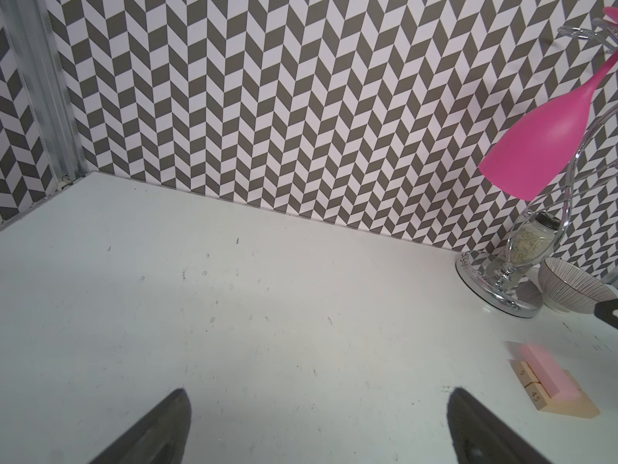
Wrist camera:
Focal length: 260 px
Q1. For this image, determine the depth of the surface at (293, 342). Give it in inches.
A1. 10.6 in

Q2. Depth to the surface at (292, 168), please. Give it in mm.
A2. 467 mm

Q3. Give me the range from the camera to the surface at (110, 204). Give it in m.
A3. 0.372 m

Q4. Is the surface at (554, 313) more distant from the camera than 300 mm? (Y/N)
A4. Y

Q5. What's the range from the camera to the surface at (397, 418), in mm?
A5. 232 mm

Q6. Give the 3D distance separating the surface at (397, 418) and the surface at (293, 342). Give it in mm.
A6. 119 mm

